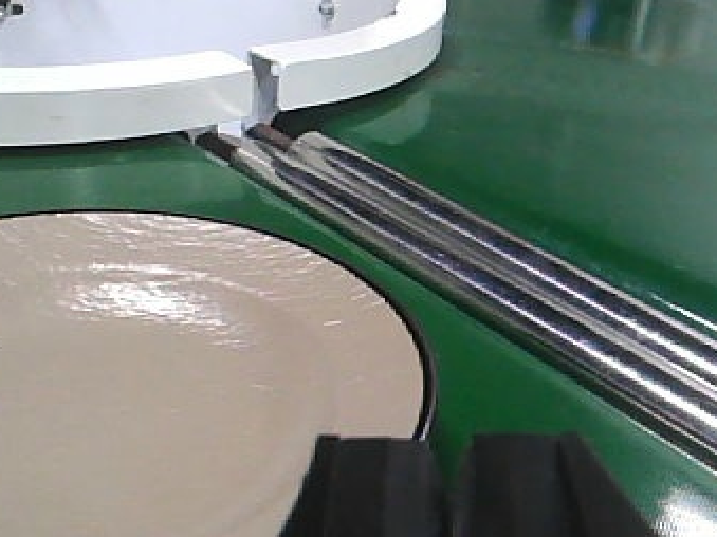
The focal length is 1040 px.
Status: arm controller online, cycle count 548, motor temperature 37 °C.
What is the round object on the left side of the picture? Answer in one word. Plate
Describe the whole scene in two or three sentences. A beige plate with a dark rim lies on a glossy green surface, next to long shiny metal pieces that run diagonally to the right. A curved white structure with a gap in it stands at the top left. Two dark gripper fingers show at the bottom edge.
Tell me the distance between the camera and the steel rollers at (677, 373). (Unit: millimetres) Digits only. 445
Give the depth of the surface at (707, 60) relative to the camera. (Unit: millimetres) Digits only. 892
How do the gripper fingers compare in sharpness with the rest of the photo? They look blurry and out of focus.
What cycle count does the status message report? The status message reports a cycle count of 548.
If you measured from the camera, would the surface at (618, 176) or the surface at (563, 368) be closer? surface at (563, 368)
